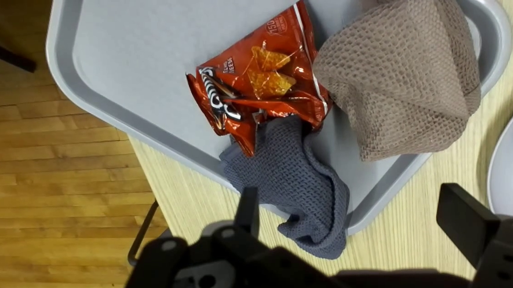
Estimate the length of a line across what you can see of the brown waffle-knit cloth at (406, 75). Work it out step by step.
Physical span ≈ 12.5 cm
Edge pixels: (325, 87), (477, 65)
Apparent span = √((477 - 325)² + (87 - 65)²) = 154 px
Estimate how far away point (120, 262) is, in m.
1.60
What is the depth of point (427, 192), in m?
0.39
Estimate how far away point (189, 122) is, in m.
0.39
